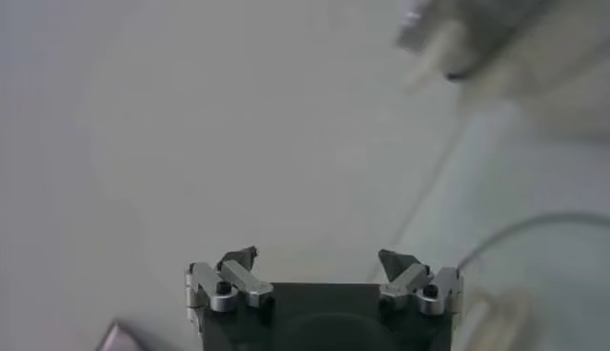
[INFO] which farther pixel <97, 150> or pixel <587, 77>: Pixel <97, 150>
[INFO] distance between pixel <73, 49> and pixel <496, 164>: 0.847 m
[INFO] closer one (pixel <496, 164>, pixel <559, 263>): Pixel <559, 263>
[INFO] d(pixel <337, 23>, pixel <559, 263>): 0.557 m
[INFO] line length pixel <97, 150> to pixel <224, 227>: 0.335 m
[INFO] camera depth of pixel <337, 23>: 0.638 m
